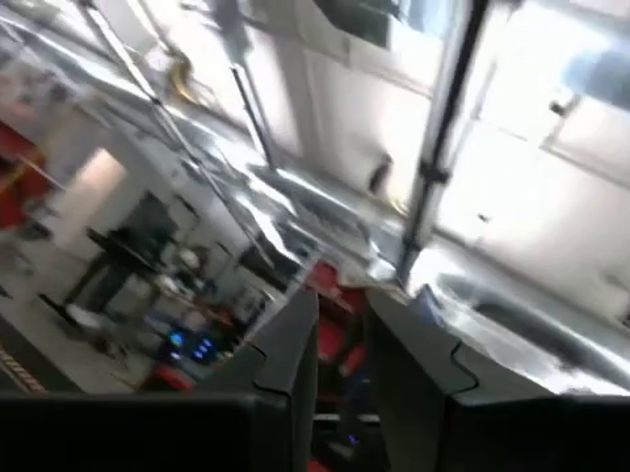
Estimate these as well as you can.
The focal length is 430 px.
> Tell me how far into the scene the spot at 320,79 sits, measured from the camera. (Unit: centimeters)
262.3 cm.
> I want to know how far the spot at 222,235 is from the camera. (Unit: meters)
4.297 m.
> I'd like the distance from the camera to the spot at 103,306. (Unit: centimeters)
373.8 cm.
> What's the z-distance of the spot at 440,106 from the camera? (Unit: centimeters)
211.3 cm.
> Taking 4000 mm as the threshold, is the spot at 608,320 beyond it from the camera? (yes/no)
No.
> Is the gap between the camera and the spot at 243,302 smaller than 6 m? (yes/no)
Yes.
